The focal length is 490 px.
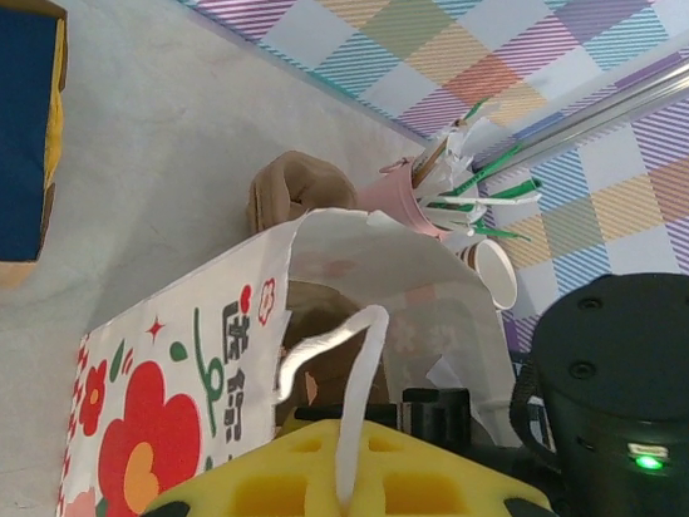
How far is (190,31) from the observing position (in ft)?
1.733

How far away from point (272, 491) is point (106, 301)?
355 mm

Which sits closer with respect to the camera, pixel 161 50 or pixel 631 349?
pixel 631 349

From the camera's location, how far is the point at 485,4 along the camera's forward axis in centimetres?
60.2

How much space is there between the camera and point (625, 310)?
136 mm

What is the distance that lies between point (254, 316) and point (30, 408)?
0.819ft

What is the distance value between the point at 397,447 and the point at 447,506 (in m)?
0.012

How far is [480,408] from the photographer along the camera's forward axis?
0.238 metres

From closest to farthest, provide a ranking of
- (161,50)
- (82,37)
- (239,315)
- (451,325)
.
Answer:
1. (239,315)
2. (451,325)
3. (82,37)
4. (161,50)

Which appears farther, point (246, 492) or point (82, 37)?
point (82, 37)

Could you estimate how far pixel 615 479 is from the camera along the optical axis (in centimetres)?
12.3

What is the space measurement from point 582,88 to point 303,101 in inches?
18.05

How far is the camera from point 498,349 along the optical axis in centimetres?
24.0

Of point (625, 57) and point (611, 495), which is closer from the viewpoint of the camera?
point (611, 495)

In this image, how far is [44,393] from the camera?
33.1 centimetres

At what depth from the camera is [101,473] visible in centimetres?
24.6

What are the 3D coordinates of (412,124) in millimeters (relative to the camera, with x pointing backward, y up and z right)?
(-818, 221, 112)

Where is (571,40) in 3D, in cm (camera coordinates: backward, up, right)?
(-67.3, 29.8, 31.1)

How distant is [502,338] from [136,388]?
180 millimetres

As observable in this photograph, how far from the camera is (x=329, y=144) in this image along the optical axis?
0.637 m

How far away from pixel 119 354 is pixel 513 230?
78.4 cm

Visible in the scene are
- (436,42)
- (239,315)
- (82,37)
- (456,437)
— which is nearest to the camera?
(239,315)

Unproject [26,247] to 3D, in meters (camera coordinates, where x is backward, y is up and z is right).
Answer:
(-0.306, 0.007, -0.200)
